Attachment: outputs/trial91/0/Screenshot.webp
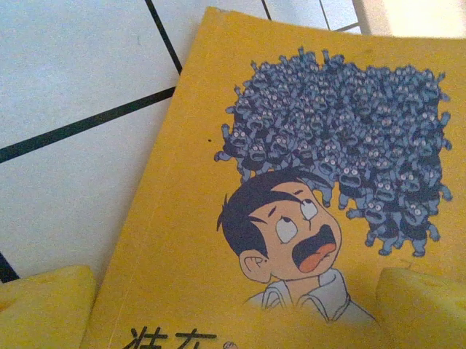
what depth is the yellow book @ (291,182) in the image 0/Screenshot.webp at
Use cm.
11.5
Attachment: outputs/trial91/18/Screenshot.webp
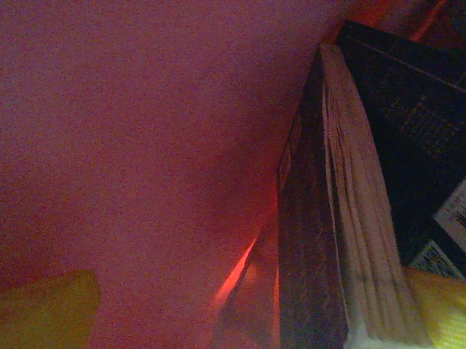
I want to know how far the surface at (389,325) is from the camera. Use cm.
6.2
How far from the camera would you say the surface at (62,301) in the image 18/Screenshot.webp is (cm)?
7.5
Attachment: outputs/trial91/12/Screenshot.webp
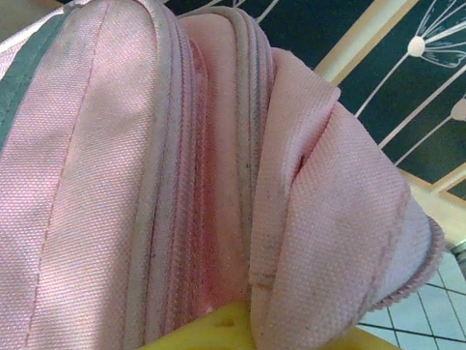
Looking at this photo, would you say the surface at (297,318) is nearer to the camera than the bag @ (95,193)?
yes
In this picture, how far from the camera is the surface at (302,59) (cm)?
46.4
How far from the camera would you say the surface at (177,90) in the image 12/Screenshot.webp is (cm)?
11.3
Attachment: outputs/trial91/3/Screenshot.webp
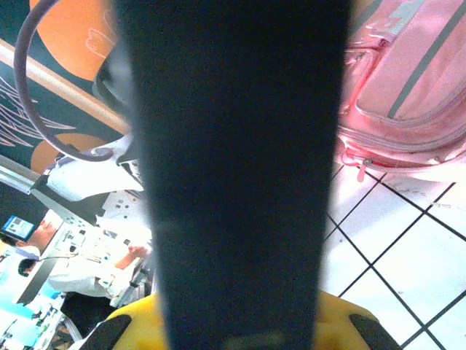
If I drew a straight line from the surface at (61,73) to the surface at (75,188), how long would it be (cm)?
42.0
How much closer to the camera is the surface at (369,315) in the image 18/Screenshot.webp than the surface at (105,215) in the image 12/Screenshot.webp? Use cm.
4.4
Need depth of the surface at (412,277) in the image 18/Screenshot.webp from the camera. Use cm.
7.6
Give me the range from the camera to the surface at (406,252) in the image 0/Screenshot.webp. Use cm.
10.2
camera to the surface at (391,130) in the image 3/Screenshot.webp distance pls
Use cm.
36.7
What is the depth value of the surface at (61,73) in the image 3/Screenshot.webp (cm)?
66.3
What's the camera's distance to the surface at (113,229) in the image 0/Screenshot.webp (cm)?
10.9
